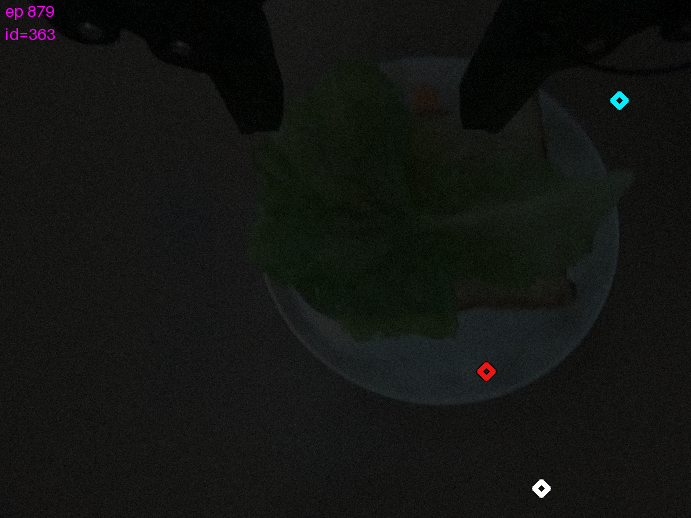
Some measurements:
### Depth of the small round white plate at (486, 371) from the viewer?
20.6 cm.

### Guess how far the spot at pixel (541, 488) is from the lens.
20.8 cm.

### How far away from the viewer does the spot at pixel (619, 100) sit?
24.0 cm.

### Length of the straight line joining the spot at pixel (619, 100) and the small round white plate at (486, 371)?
17.6 cm.

